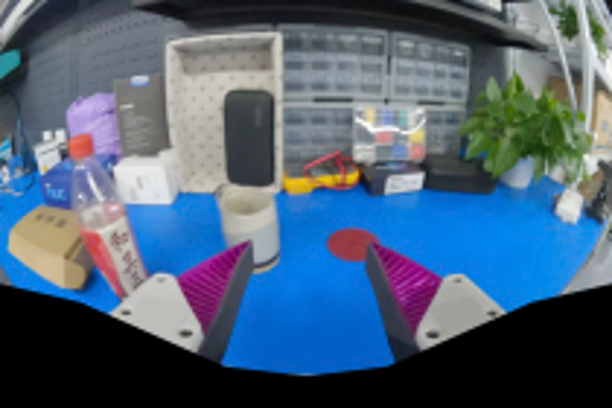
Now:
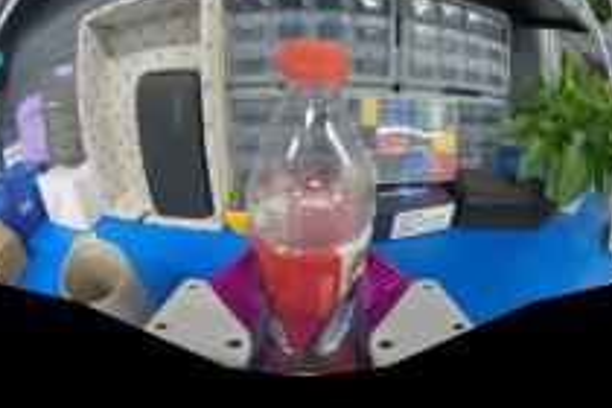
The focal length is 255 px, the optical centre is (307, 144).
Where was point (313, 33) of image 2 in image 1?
[335, 67]
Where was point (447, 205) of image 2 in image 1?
[419, 173]
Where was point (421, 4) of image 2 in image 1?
[404, 45]
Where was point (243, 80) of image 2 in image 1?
[290, 96]
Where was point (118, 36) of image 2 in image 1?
[192, 58]
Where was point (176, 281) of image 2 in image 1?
hidden
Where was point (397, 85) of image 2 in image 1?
[387, 100]
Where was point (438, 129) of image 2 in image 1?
[413, 128]
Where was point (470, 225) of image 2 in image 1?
[435, 188]
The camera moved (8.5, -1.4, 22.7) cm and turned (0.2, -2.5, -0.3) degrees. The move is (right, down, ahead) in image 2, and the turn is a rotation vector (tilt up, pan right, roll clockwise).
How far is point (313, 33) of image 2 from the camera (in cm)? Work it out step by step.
Match in image 1: (335, 67)
Lens distortion: too large to triangulate
Depth by eye ≈ 36.4 cm
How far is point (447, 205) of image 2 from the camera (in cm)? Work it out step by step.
Match in image 1: (419, 173)
Lens distortion: too large to triangulate
Depth by eye ≈ 31.3 cm
